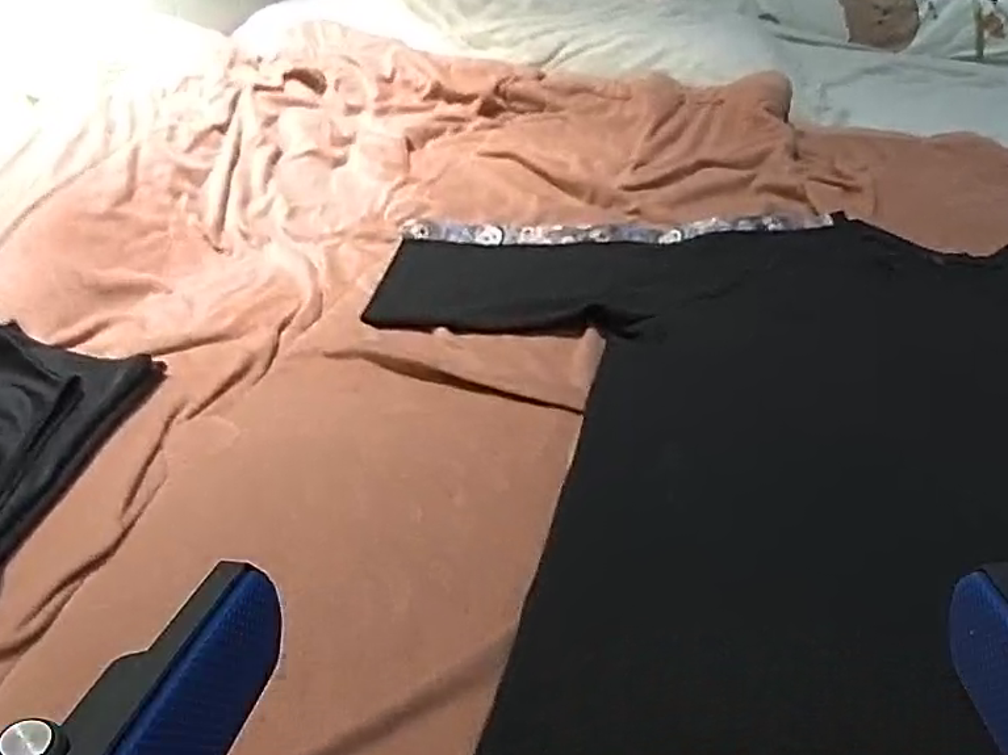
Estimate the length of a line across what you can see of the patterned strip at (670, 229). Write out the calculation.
True size: about 39.4 cm
Edge pixels: (402, 234), (819, 227)
Size in pixels = sqrt((819 - 402)^2 + (234 - 227)^2) = 417 px
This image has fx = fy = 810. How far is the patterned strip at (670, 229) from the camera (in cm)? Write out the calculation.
Depth = focal length * true size / size in pixels = 810 * 39.4 / 417 = 76.5 cm
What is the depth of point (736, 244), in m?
0.731
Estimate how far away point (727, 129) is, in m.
0.941
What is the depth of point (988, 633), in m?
0.101
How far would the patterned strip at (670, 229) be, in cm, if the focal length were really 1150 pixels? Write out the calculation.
Depth = focal length * true size / size in pixels = 1150 * 39.4 / 417 = 108.7 cm
